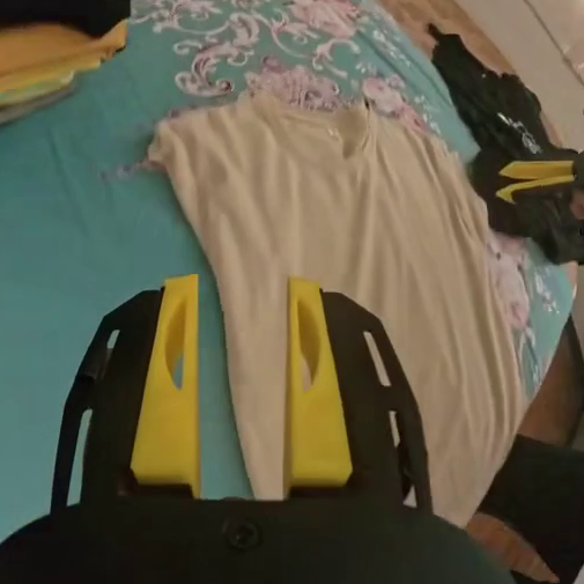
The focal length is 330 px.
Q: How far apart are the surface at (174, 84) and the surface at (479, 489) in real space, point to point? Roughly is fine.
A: 81cm
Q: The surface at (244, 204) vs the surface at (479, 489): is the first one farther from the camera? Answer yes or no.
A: no
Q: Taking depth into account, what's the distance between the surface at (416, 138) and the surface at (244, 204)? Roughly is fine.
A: 42cm
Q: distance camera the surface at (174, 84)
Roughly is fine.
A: 40cm
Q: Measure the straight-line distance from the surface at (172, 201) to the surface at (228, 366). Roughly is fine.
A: 20cm
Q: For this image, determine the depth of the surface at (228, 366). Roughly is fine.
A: 34cm
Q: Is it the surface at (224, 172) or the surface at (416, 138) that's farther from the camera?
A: the surface at (416, 138)
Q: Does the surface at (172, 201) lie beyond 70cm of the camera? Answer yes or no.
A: no
